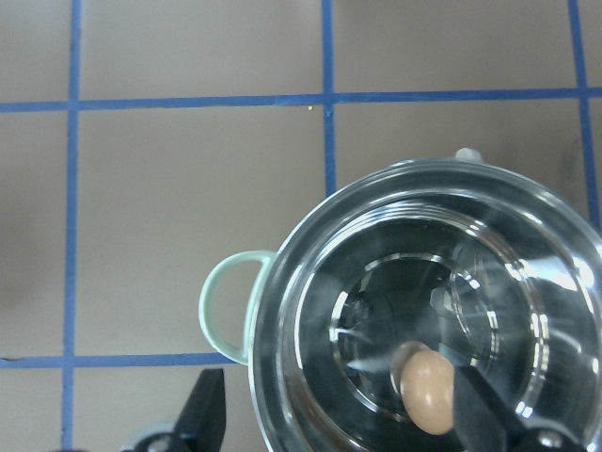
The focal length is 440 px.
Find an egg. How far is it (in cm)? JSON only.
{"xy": [427, 372], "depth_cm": 30.7}
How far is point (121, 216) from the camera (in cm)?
39.6
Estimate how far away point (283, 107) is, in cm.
40.4
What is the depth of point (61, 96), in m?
0.406
